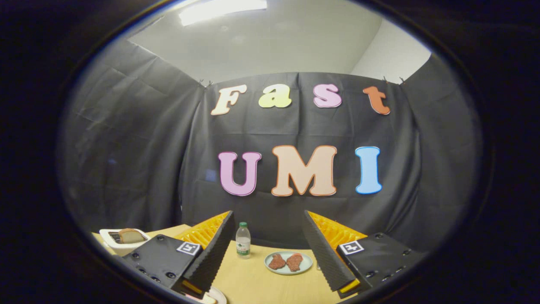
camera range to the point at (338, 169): 698 mm
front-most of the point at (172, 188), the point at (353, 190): The point at (353, 190)
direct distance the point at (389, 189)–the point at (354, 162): 317 mm
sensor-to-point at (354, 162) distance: 688 mm
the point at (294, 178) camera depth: 734 mm
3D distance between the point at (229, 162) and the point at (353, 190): 760 mm
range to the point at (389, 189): 581 mm
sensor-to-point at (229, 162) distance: 858 mm
